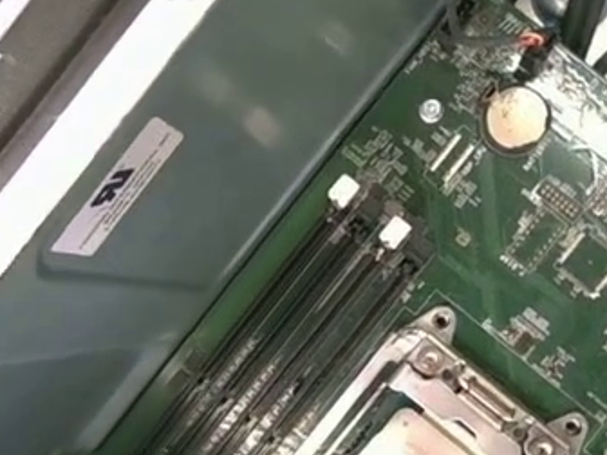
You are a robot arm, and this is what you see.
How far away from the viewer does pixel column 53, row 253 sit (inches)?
That's 5.2 inches.
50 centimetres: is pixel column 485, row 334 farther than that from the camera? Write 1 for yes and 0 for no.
0
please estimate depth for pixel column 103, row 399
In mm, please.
I'd estimate 232 millimetres.
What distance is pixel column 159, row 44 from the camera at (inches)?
Its depth is about 3.8 inches.
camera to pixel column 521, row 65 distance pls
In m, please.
It's roughly 0.237 metres from the lens.
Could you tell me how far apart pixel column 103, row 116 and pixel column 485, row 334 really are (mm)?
Around 165 millimetres, point to point.
